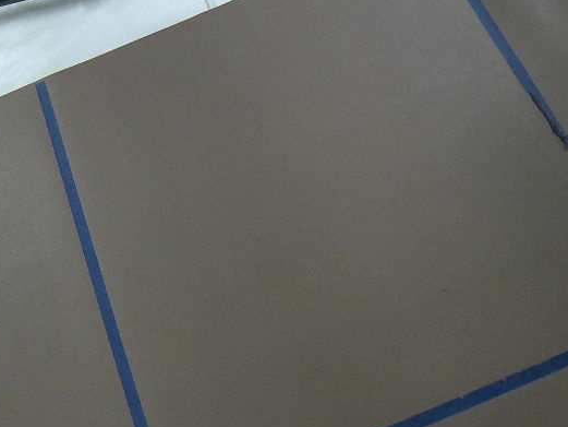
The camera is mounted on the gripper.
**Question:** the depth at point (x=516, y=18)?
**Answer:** about 46.0 cm

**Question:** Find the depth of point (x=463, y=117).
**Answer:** about 43.9 cm

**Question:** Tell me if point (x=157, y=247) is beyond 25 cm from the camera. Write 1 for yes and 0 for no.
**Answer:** 1

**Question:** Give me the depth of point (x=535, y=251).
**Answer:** about 40.6 cm

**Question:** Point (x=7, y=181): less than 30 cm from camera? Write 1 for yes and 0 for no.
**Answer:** 0

